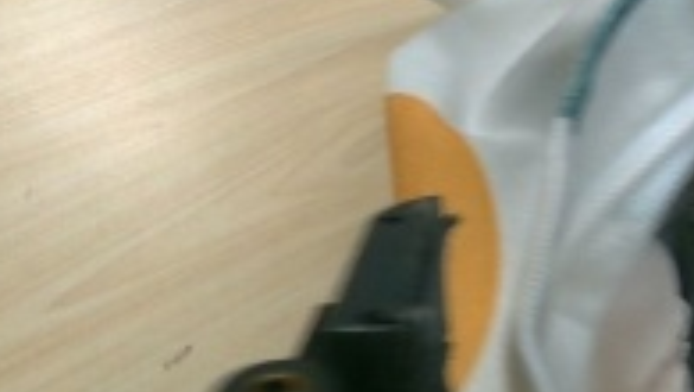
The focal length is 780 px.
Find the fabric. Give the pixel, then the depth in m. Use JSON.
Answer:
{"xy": [592, 258], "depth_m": 0.166}

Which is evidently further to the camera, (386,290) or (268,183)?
(268,183)

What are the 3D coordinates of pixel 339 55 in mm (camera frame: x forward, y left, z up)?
(310, 1, 55)

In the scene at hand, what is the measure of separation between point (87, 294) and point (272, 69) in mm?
107

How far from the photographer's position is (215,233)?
26.6 cm

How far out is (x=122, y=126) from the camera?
299 mm

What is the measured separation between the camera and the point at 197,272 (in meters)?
0.26

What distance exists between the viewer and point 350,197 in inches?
10.55

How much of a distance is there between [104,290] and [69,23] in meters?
0.13

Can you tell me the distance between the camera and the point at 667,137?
6.58 inches

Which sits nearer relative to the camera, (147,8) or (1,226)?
(1,226)

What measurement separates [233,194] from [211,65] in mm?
64

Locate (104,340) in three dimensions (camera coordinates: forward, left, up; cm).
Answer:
(24.7, 6.9, -4.3)

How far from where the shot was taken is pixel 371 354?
75mm

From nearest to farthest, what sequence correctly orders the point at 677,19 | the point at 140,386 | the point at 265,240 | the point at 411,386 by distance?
the point at 411,386 < the point at 677,19 < the point at 140,386 < the point at 265,240

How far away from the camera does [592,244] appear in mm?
166

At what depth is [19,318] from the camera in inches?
10.06

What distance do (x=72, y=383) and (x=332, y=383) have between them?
0.618 feet
